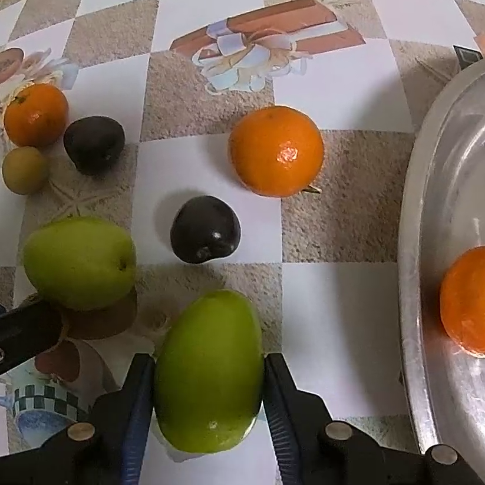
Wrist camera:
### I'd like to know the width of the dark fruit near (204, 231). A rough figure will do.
3 cm.

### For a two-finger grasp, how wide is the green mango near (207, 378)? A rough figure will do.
3 cm.

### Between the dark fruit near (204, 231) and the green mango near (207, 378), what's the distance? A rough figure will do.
5 cm.

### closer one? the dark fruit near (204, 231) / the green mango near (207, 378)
The green mango.

